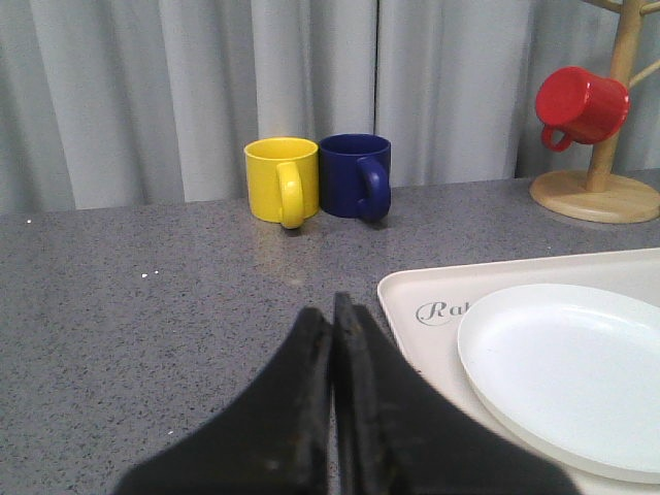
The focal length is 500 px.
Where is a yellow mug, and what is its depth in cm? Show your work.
Pixel: (281, 164)
Edges: (248, 184), (318, 181)
Span in the image = sqrt((318 - 248)**2 + (184 - 181)**2) = 70 px
Actual span ~ 8.4 cm
Distance = focal length * actual span / span in the image = 500 * 8.4 / 70 = 60.0 cm
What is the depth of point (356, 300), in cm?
45.4
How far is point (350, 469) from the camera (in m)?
0.09
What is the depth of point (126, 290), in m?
0.48
